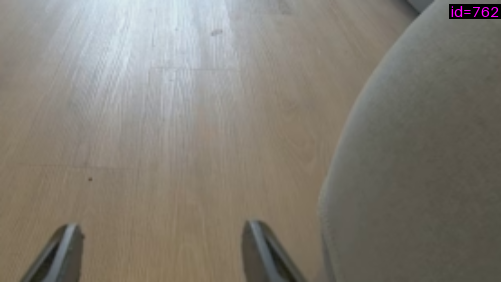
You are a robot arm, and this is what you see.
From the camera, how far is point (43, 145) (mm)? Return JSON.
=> {"result_mm": 570}
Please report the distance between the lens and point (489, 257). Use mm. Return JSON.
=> {"result_mm": 203}
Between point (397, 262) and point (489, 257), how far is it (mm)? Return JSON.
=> {"result_mm": 68}
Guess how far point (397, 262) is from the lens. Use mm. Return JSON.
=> {"result_mm": 264}
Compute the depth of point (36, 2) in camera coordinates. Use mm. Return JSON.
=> {"result_mm": 975}
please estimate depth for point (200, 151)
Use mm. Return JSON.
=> {"result_mm": 618}
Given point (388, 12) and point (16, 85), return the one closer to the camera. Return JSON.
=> {"result": "point (16, 85)"}
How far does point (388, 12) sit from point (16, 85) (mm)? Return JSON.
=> {"result_mm": 925}
